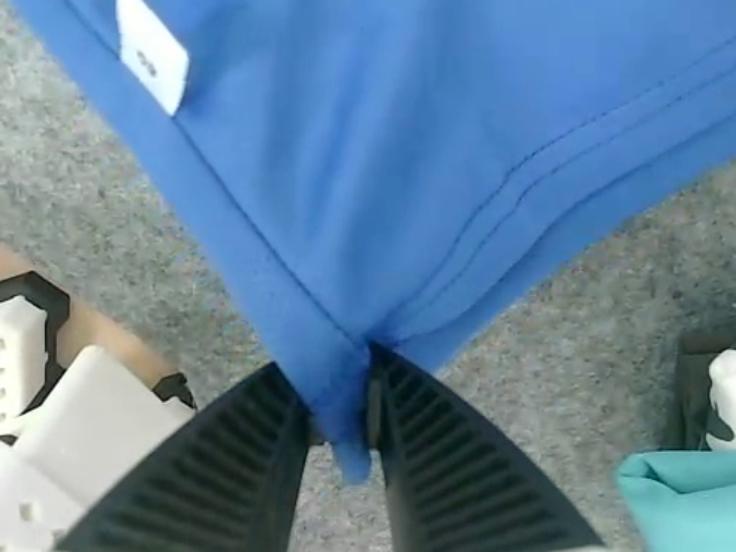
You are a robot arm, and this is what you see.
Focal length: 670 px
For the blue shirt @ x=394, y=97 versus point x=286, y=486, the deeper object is the blue shirt @ x=394, y=97.
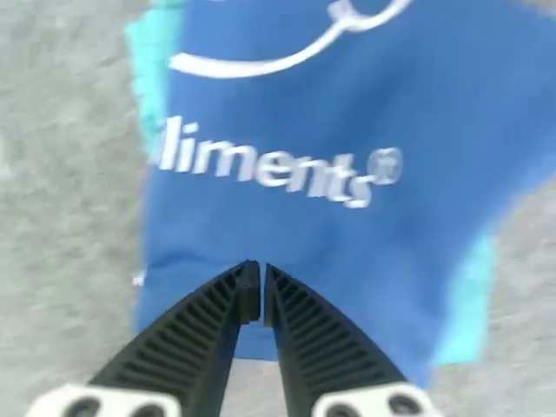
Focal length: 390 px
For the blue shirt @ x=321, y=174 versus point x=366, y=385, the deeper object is the blue shirt @ x=321, y=174.
